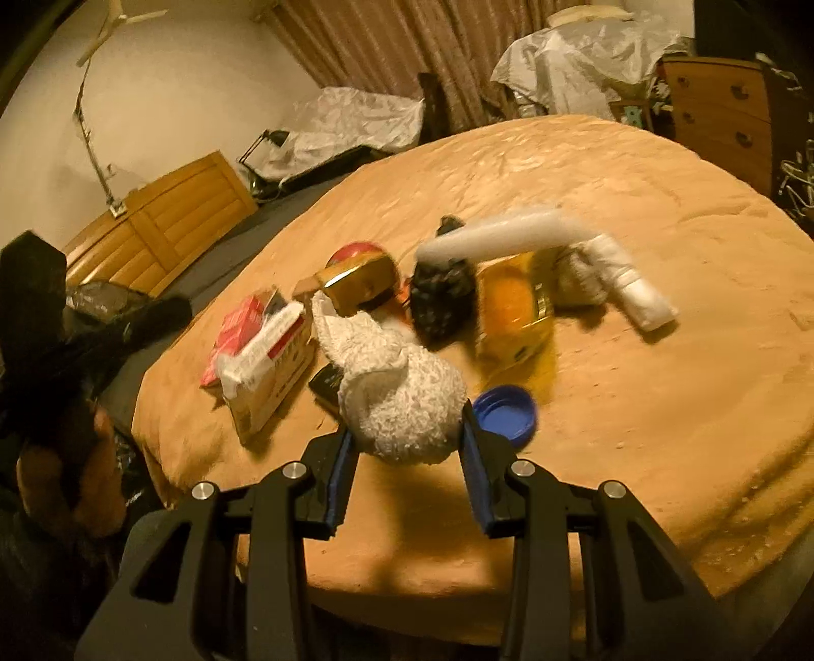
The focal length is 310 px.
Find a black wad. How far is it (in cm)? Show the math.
Location: (443, 295)
Opposite edges: (441, 267), (445, 340)
Span in the image = √((445 − 441)² + (340 − 267)²) = 73 px
Real span ≈ 5.8 cm
Depth = focal length × real span / span in the image = 310 × 5.8 / 73 = 24.6 cm
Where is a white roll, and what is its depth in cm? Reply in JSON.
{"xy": [636, 290], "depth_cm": 16.8}
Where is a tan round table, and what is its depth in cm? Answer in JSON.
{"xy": [636, 432], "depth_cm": 12.8}
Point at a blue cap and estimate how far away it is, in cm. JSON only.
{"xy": [506, 415], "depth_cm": 17.7}
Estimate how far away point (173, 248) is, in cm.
122.1
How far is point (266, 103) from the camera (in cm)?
182.3
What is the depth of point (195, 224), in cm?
134.3
